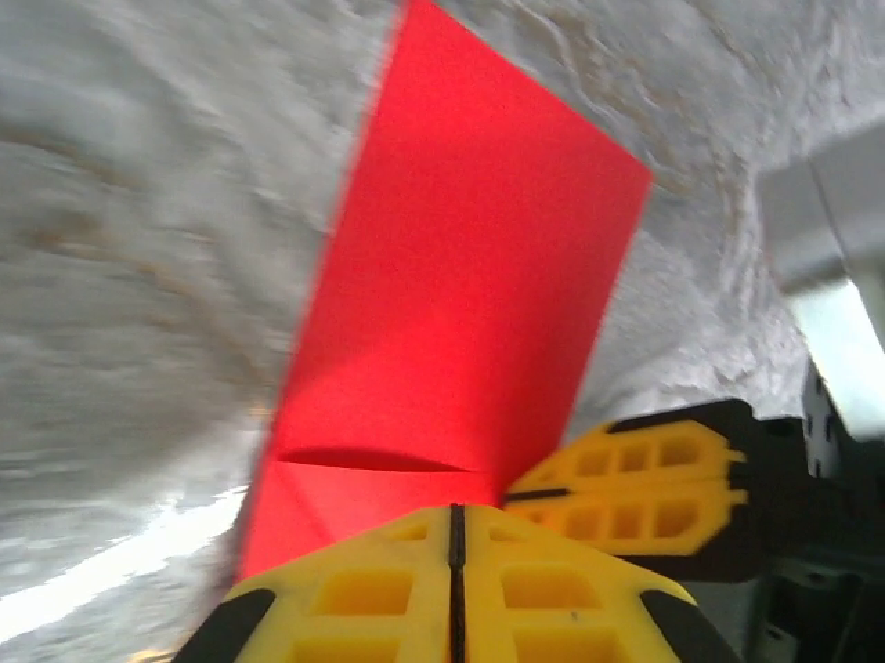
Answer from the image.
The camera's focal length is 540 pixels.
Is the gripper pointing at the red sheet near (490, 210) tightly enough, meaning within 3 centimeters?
No.
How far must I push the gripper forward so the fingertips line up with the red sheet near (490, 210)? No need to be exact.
6 centimeters.
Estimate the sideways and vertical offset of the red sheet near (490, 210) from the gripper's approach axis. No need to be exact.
Right 1 centimeter, up 4 centimeters.
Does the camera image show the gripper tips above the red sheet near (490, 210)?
No.
